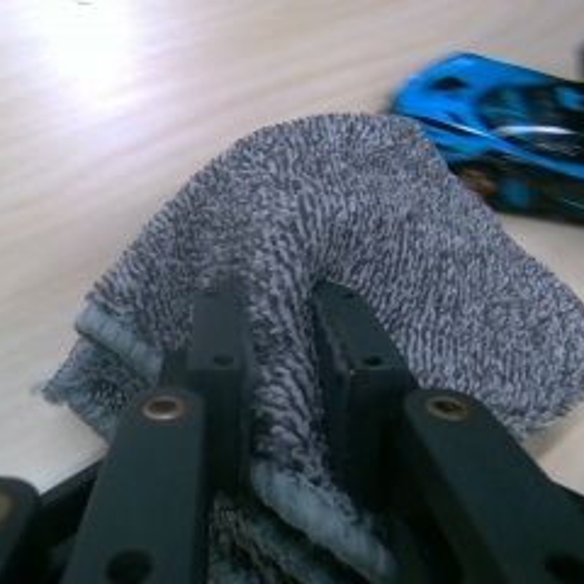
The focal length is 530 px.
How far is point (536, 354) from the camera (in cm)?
9.9
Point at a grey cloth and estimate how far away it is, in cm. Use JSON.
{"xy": [332, 200], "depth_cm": 10.1}
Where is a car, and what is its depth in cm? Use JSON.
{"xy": [514, 122], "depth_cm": 20.5}
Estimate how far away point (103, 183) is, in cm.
20.0
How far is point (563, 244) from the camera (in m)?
0.207
